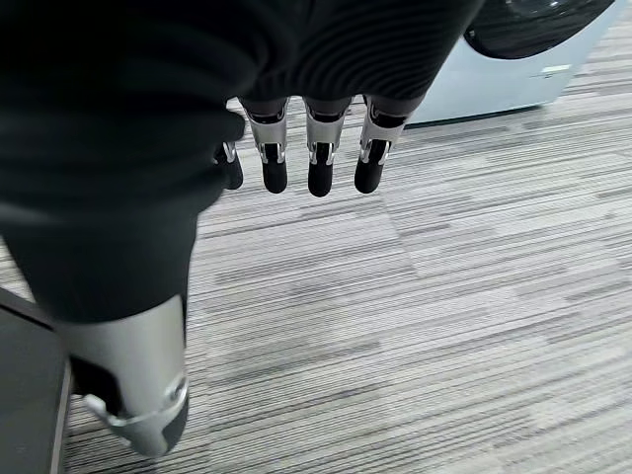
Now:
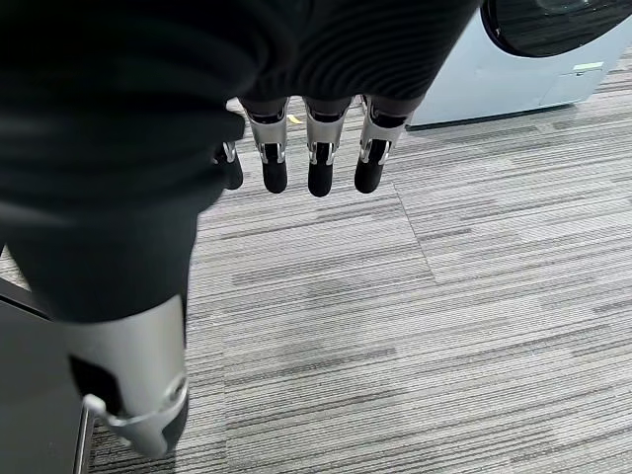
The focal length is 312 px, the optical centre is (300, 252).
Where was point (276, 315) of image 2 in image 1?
[260, 313]
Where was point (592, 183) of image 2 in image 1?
[561, 179]
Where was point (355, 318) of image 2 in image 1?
[340, 314]
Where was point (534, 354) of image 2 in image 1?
[512, 342]
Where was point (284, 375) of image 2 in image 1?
[270, 374]
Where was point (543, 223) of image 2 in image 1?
[517, 218]
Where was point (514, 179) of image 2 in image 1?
[489, 176]
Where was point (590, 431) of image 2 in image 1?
[567, 414]
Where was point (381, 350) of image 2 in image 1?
[366, 344]
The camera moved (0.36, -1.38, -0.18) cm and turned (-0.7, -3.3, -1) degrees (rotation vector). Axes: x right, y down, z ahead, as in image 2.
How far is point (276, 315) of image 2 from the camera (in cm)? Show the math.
Same point in image 1: (260, 313)
Lens distortion: small
Corrected for the turn = (260, 313) rotated by (0.7, 3.3, 1) degrees = (277, 308)
Parallax in y = 308 - 315 = -7 px, too small to triangulate
Depth by eye: about 63.9 cm
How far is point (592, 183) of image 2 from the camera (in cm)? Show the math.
Same point in image 1: (561, 179)
Lens distortion: small
Corrected for the turn = (561, 179) rotated by (0.7, 3.3, 1) degrees = (595, 176)
Parallax in y = 176 - 183 = -7 px, too small to triangulate
Depth by eye: about 78.4 cm
